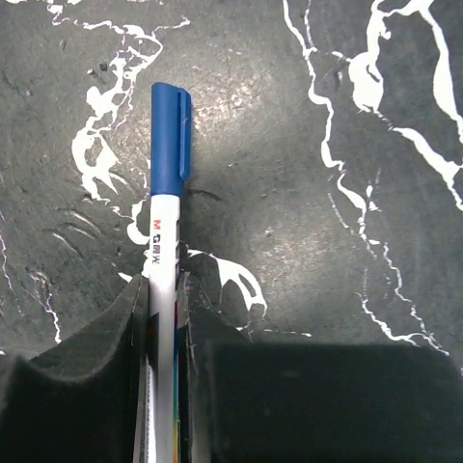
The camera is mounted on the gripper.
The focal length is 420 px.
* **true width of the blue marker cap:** 1.4 cm
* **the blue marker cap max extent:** 3.9 cm
